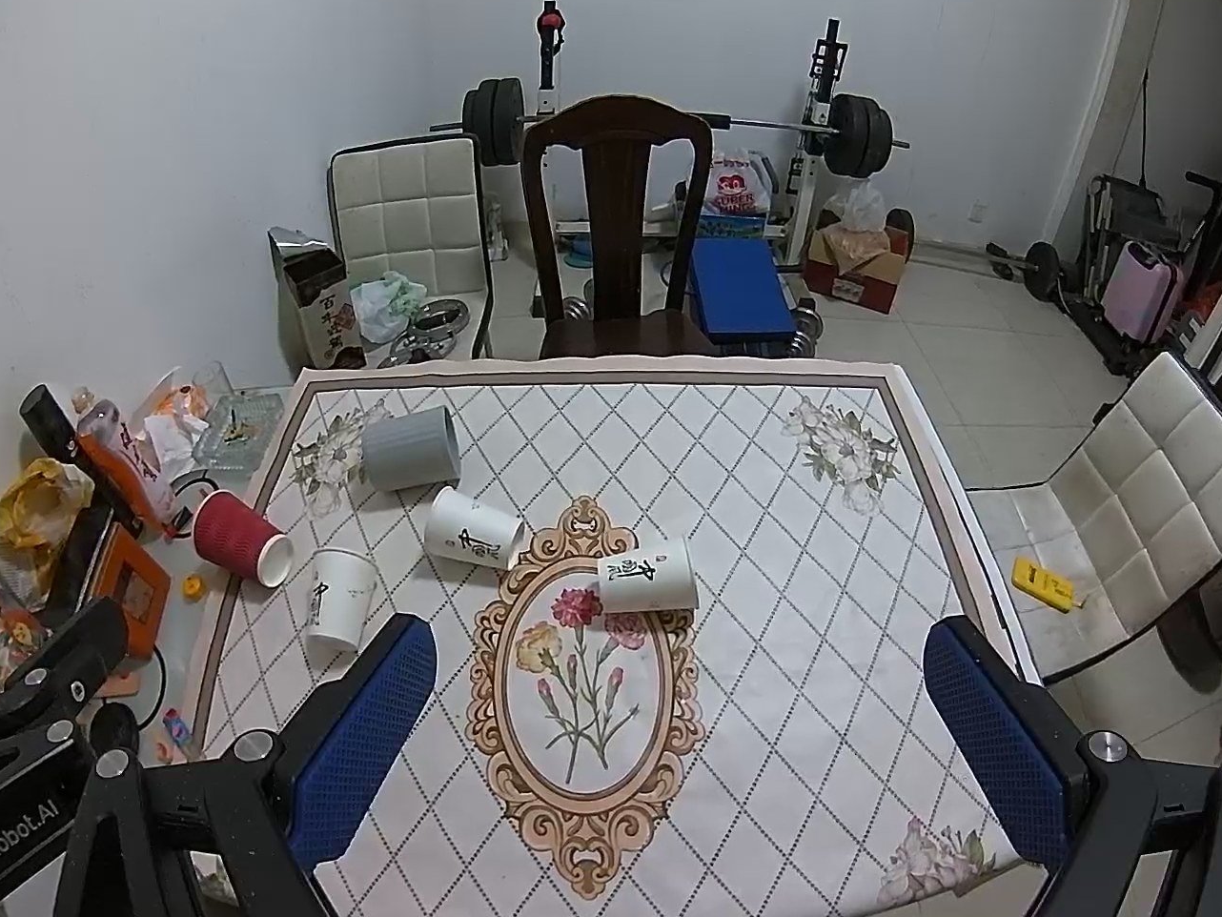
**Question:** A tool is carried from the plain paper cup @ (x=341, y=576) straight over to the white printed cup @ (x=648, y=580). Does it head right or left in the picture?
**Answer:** Right

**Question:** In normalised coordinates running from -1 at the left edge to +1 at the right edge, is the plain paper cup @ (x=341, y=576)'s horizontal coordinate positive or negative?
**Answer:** Negative

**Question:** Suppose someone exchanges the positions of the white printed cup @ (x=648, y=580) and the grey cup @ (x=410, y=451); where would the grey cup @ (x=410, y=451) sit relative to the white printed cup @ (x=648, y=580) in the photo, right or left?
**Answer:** Right

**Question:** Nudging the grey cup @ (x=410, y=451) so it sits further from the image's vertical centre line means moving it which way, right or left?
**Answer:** Left

